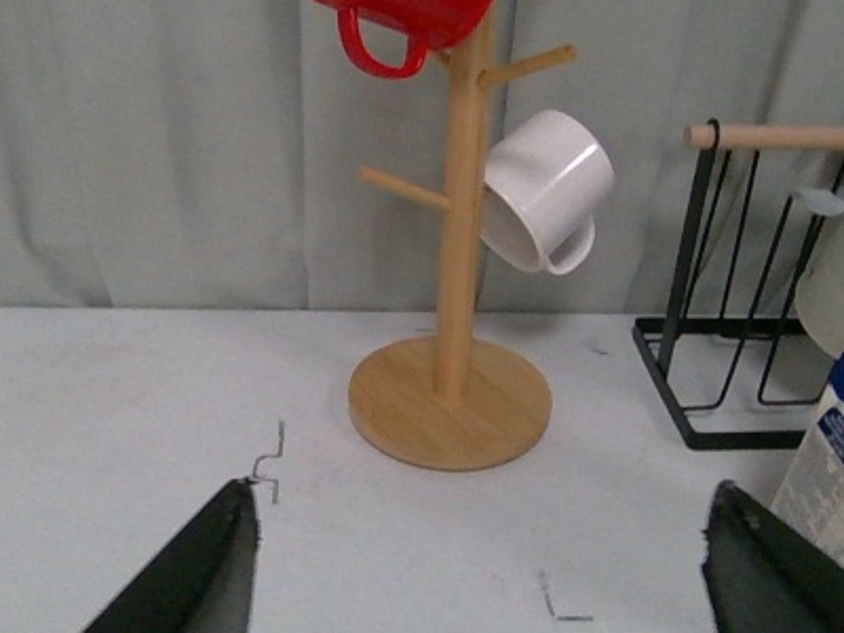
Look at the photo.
1. How big is the sideways gap from the hand to the cup near column 549, row 171, and which way? In cm, please. No need to be exact. Leave out the unit. Count right as positive.
+8
2. how far away is the cup near column 549, row 171 from the camera in this shot
In cm, please. No need to be exact. Leave out the unit.
46
